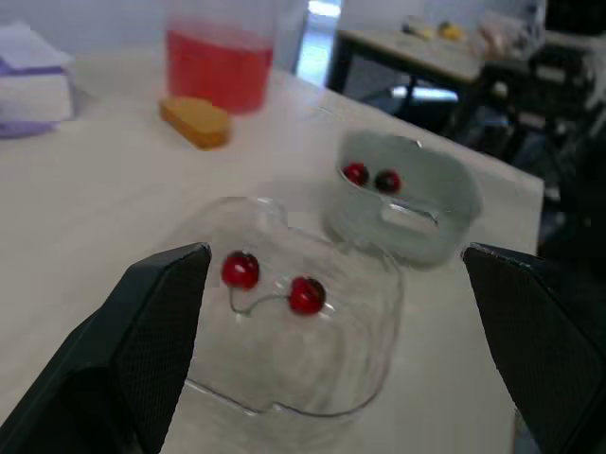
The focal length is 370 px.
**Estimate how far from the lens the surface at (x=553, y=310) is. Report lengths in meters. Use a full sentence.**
The range from the camera to the surface at (x=553, y=310) is 0.065 metres.

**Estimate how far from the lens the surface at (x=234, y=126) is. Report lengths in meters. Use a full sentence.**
The range from the camera to the surface at (x=234, y=126) is 0.567 metres.

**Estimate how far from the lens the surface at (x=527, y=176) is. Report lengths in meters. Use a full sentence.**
The range from the camera to the surface at (x=527, y=176) is 0.679 metres.

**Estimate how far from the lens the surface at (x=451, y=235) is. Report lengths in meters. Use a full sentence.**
The range from the camera to the surface at (x=451, y=235) is 0.349 metres.

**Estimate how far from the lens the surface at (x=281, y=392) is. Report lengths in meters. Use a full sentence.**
The range from the camera to the surface at (x=281, y=392) is 0.253 metres.

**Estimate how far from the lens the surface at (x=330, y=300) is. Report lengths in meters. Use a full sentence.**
The range from the camera to the surface at (x=330, y=300) is 0.331 metres.

